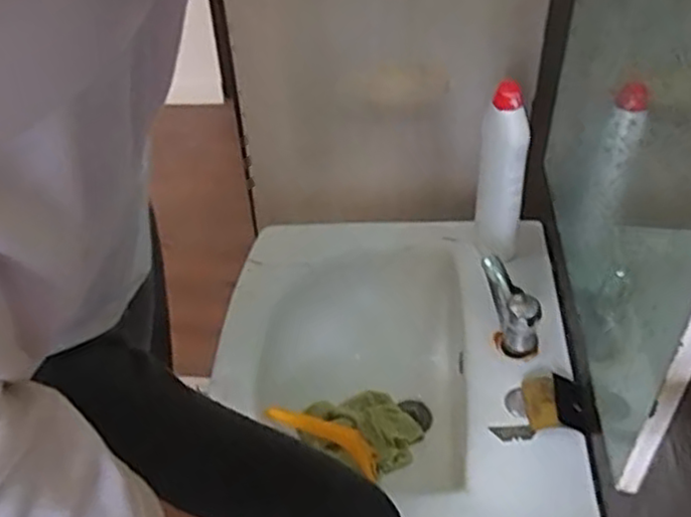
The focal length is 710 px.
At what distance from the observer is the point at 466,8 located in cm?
98.4

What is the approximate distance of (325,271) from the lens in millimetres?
1025

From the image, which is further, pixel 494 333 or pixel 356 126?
pixel 356 126

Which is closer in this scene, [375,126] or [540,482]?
[540,482]

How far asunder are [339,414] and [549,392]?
25.8cm

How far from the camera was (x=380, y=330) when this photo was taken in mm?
988

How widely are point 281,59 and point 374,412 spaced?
22.23 inches

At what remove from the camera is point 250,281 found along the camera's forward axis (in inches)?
40.43

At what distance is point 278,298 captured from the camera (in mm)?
1019

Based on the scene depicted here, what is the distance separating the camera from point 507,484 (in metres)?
0.750

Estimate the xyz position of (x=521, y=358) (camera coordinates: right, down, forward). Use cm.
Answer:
(21.3, 12.1, 85.9)

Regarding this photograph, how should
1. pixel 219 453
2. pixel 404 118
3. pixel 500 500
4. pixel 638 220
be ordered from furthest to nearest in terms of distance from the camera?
pixel 404 118 > pixel 638 220 > pixel 500 500 > pixel 219 453

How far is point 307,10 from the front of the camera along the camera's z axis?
107.3 centimetres

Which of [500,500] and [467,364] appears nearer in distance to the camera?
[500,500]

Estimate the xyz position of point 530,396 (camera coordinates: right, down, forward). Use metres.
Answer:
(0.211, 0.158, 0.811)

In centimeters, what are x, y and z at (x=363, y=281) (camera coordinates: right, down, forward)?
(2.5, 3.2, 101.6)

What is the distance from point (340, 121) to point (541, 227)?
363 millimetres

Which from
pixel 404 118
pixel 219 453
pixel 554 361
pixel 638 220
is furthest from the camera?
pixel 404 118

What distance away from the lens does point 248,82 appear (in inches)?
45.07

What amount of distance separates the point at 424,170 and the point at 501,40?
24.9 centimetres

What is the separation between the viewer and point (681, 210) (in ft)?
3.002

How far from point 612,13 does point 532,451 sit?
45.2cm

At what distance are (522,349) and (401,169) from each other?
41.6 cm
